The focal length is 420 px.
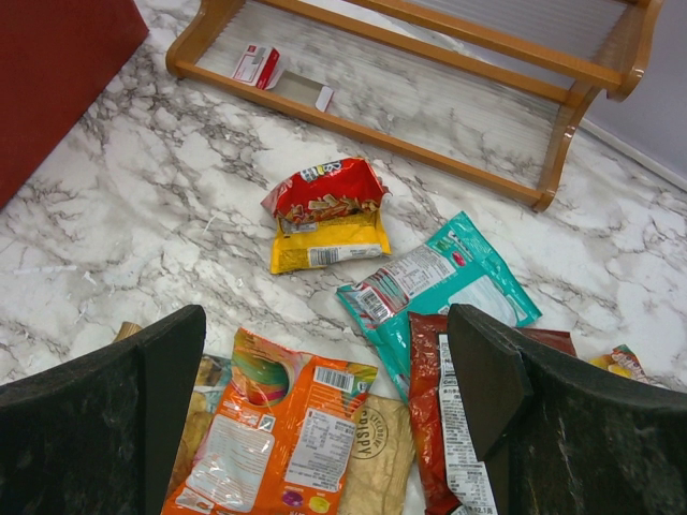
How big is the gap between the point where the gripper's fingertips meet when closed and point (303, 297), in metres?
0.292

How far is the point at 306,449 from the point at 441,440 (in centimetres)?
11.1

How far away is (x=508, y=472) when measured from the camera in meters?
0.098

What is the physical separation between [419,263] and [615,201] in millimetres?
275

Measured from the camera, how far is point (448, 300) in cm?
40.8

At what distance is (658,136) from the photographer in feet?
1.698

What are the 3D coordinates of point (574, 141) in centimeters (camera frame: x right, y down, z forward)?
(29.5, -15.3, 54.0)

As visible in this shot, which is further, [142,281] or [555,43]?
[555,43]

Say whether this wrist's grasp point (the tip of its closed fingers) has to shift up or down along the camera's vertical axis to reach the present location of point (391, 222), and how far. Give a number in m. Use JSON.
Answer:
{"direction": "up", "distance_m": 0.060}

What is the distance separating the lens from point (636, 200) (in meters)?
0.507

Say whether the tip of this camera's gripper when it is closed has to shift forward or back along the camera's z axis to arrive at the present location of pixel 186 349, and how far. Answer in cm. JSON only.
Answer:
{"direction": "back", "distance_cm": 2.1}

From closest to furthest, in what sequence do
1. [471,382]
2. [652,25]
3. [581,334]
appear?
1. [471,382]
2. [652,25]
3. [581,334]

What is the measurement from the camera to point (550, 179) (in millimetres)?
469

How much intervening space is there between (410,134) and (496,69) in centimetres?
14.8

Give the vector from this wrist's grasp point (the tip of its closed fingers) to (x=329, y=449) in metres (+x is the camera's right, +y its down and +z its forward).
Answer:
(-0.007, 0.140, 0.203)

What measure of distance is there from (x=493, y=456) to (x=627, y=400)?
0.054m

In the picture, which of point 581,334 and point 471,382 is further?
point 581,334

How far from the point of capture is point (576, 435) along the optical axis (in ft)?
0.227

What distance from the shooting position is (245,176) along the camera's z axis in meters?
0.494

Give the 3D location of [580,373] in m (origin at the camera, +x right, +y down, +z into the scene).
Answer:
(0.047, 0.023, 0.083)

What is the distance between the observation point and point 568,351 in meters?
0.394

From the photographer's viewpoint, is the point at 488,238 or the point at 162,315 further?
the point at 488,238

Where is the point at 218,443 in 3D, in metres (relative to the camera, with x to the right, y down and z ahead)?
(-0.105, 0.152, 0.346)

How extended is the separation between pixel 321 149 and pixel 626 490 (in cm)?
48.7

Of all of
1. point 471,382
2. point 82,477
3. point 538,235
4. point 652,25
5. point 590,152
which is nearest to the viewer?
point 82,477

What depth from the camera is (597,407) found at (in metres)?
0.064

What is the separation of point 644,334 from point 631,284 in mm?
55
